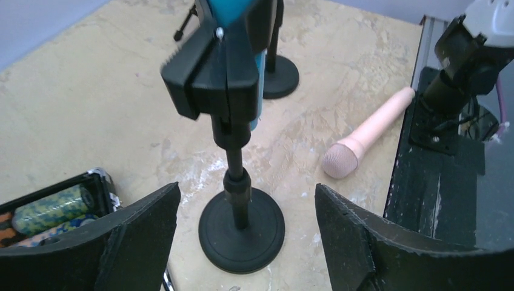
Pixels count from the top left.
### Gripper needs to go left or right to reach the clip stand @ (282, 74)?
1. left
2. right
2.

### State the distance between the gripper fingertips and the blue microphone @ (223, 15).
1. 5.2 centimeters
2. 9.1 centimeters
3. 15.9 centimeters
4. 3.0 centimeters
2.

### what's the forward distance to the clip stand @ (282, 74) from the fingertips along the approach axis
1. 33.9 centimeters
2. 16.7 centimeters
3. 8.2 centimeters
1.

